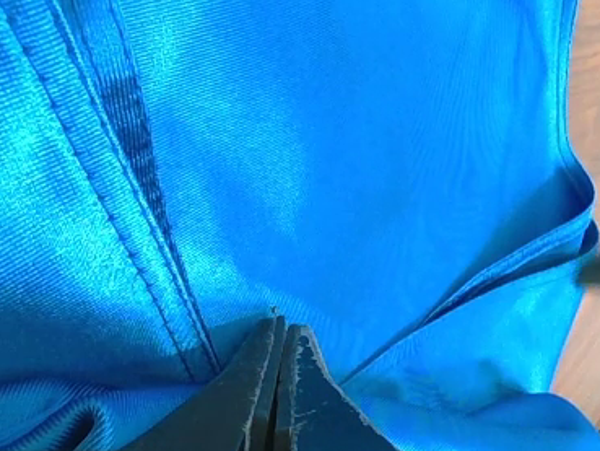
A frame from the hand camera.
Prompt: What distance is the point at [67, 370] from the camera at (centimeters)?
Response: Its depth is about 11 cm.

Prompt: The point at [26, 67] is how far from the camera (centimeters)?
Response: About 9 cm from the camera.

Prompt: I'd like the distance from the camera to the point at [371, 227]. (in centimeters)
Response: 18 cm.

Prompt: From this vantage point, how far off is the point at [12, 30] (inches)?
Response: 4 in from the camera.

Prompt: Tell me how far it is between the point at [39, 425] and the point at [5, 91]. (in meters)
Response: I'd say 0.06 m.

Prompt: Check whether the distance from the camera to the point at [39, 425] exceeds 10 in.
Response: no

